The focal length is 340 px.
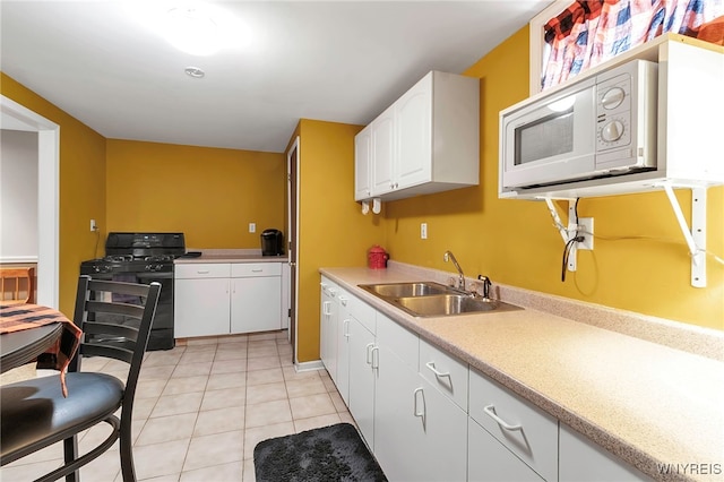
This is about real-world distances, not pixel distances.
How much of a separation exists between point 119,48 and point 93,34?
0.41ft

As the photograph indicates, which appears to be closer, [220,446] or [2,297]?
[220,446]

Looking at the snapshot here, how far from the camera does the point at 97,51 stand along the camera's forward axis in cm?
190

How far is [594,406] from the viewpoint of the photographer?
67cm

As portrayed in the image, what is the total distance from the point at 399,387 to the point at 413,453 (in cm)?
24

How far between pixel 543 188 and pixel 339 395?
2.04 m

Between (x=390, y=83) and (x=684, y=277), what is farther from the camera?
(x=390, y=83)

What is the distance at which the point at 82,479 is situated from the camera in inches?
64.2

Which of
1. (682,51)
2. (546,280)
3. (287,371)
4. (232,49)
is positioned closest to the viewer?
(682,51)

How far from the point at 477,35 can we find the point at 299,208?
1.84 m

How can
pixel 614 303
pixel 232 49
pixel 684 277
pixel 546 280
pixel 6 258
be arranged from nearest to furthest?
1. pixel 684 277
2. pixel 614 303
3. pixel 546 280
4. pixel 232 49
5. pixel 6 258

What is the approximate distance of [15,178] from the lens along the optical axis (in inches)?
141

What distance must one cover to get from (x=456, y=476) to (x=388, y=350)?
1.93ft

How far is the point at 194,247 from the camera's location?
13.5 ft

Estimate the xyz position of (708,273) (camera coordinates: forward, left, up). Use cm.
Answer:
(97, -100, -9)

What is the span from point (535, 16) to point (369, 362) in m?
1.86

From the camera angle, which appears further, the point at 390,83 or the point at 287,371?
the point at 287,371

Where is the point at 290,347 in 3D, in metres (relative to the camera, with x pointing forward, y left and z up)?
(3.56, 0.76, -1.13)

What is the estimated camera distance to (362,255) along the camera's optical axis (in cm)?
315

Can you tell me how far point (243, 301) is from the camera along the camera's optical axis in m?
3.67

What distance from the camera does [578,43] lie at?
1.38 metres

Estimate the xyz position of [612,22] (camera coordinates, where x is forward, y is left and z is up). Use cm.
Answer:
(124, -92, 81)

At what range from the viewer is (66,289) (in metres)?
2.93
